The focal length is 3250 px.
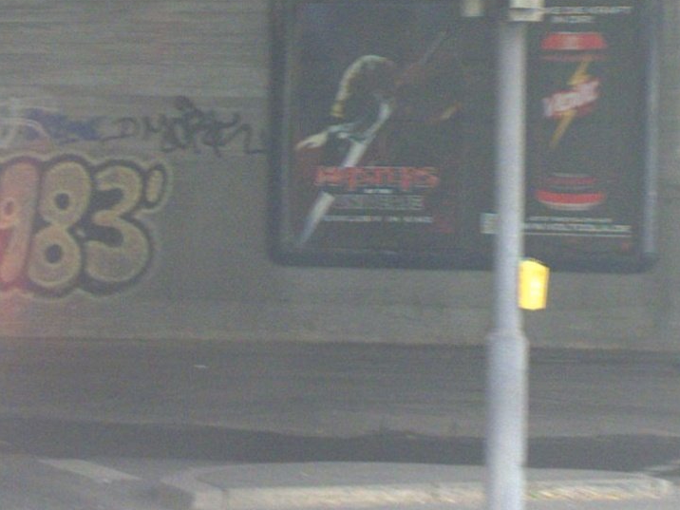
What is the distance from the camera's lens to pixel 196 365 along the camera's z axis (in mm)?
26336

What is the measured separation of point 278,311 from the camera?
3254cm

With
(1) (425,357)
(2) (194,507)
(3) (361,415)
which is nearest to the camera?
(2) (194,507)

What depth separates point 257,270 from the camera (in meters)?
32.6

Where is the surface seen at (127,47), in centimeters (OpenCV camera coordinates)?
(-215, -209, 3288)

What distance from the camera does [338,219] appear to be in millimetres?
32383

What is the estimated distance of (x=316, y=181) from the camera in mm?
32348

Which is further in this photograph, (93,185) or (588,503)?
(93,185)

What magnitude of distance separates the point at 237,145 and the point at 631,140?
13.1ft

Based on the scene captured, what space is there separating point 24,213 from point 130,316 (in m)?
1.53

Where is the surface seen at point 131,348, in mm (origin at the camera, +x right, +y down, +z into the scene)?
(-1900, 842, 29699)

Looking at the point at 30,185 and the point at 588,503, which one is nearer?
the point at 588,503

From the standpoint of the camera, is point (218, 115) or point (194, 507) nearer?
point (194, 507)

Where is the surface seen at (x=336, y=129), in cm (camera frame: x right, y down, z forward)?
(-3, -124, 3233)

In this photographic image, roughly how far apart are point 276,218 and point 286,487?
17.3 metres

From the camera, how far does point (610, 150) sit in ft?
104

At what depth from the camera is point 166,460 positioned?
59.9ft

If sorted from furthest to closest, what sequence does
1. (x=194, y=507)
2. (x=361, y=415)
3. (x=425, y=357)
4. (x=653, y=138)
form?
(x=653, y=138), (x=425, y=357), (x=361, y=415), (x=194, y=507)

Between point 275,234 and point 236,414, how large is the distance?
32.9 feet

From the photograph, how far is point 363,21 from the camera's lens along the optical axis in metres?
32.3

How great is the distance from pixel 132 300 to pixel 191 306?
0.63 metres

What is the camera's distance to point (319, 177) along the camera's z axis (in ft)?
106

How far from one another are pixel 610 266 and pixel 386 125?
103 inches
